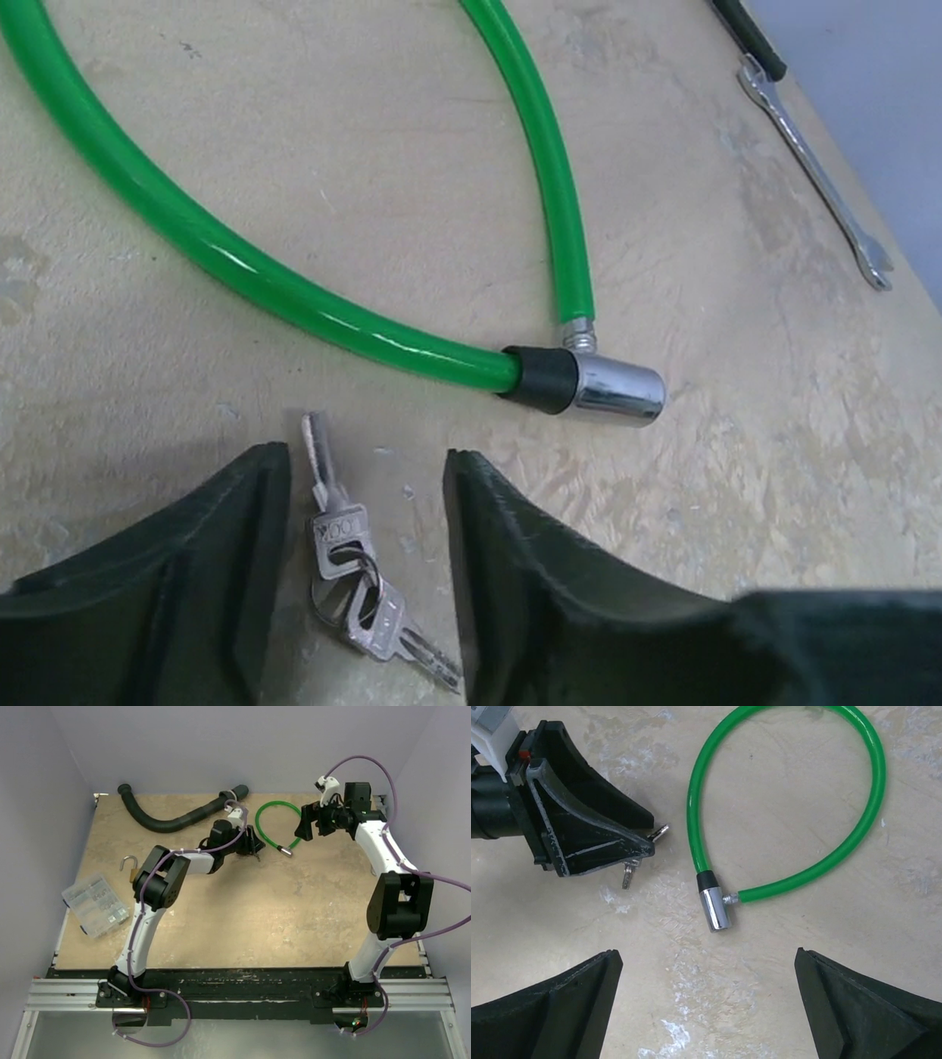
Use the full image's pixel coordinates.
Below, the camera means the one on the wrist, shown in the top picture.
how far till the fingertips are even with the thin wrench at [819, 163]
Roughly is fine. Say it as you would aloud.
Twenty-eight centimetres
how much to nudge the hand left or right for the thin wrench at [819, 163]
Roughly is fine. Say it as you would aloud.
Right twenty-eight centimetres
